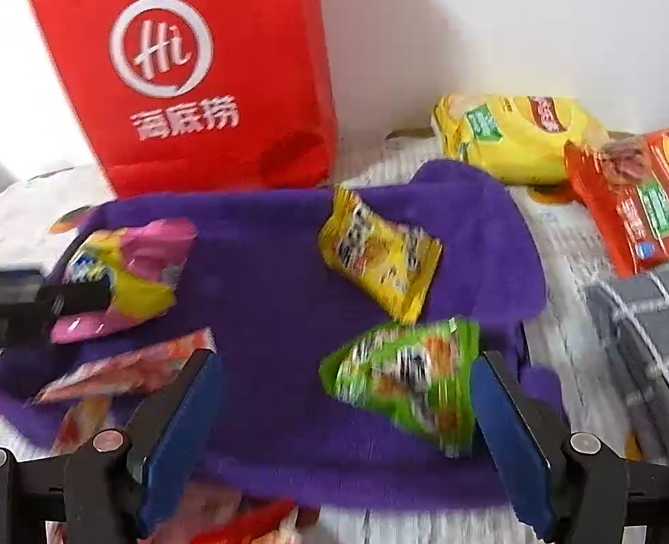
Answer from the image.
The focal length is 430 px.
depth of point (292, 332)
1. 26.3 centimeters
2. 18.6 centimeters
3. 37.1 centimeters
1
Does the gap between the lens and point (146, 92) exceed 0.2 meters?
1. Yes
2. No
1
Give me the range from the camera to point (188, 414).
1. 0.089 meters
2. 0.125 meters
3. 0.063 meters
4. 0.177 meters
1
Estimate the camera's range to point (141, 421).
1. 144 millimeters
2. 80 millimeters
2
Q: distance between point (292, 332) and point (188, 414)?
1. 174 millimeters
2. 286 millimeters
1
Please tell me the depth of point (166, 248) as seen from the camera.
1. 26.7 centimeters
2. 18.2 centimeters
1
